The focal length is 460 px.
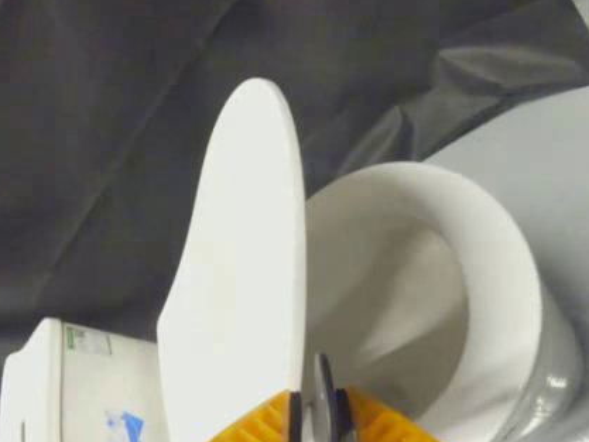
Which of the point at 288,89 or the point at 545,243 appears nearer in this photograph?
the point at 545,243

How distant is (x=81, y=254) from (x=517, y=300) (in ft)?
3.37

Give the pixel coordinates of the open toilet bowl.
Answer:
(438, 293)

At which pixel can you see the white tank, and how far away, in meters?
[64, 420], 0.436 meters

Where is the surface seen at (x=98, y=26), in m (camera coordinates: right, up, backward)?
(-0.373, 0.415, -0.722)

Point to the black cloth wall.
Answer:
[78,52]

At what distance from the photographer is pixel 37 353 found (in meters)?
0.51

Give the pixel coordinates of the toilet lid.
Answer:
[236,264]

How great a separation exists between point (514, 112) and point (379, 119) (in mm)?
328

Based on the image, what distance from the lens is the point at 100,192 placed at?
0.96m

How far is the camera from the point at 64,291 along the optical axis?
1103mm

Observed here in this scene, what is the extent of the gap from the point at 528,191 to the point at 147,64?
0.79 m

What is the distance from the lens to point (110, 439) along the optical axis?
45.5 centimetres

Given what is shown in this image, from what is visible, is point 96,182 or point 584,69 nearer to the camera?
point 584,69

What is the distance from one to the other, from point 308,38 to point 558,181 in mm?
599

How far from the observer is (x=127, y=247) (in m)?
1.09

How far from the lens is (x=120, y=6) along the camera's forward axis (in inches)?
28.12

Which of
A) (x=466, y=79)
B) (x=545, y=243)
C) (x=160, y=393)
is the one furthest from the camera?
(x=466, y=79)

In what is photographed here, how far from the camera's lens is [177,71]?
85.2 cm

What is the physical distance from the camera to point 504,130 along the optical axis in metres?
0.89

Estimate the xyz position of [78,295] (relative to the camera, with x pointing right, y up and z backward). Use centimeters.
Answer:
(-59.2, -23.5, -113.0)
